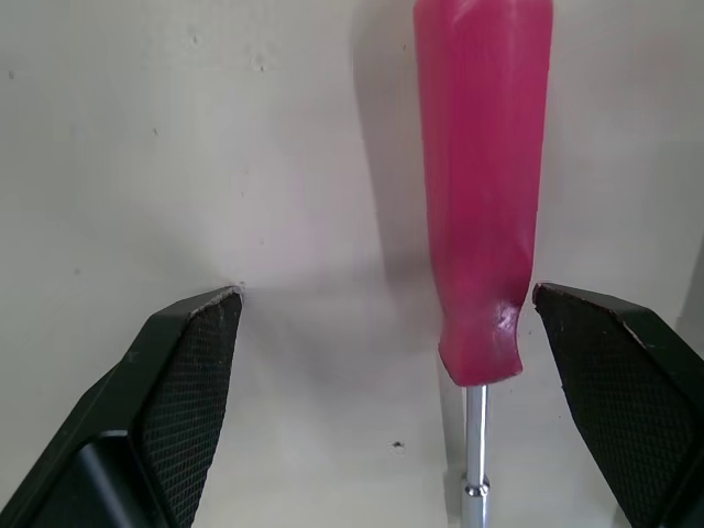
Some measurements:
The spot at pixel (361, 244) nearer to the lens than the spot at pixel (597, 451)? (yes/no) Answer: No.
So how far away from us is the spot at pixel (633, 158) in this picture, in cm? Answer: 9.5 cm.
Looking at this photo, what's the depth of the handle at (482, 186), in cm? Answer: 7.9 cm.
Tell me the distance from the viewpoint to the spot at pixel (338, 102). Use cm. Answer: 8.4 cm.
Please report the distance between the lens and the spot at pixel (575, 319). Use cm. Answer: 8.4 cm.
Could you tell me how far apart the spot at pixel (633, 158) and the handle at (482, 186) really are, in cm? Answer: 4.3 cm.
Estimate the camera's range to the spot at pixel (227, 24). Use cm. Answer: 7.7 cm.
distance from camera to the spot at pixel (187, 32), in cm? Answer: 7.7 cm.
